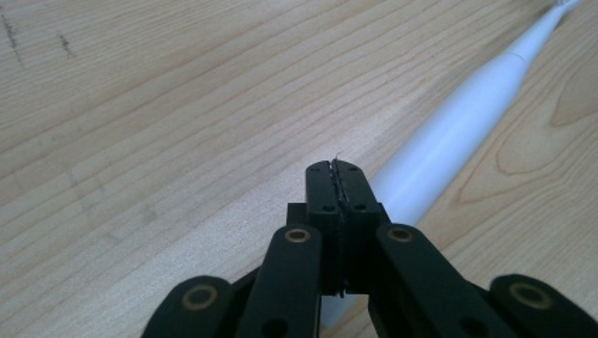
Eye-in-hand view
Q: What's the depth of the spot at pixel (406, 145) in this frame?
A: The camera is separated from the spot at pixel (406, 145) by 14.1 cm.
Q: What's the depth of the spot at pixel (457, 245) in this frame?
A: The camera is separated from the spot at pixel (457, 245) by 13.0 cm.
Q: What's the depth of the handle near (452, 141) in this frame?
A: The camera is separated from the handle near (452, 141) by 13.7 cm.
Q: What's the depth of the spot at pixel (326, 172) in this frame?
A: The camera is separated from the spot at pixel (326, 172) by 9.8 cm.
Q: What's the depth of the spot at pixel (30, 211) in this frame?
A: The camera is separated from the spot at pixel (30, 211) by 12.3 cm.
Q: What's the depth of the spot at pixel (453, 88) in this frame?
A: The camera is separated from the spot at pixel (453, 88) by 15.8 cm.
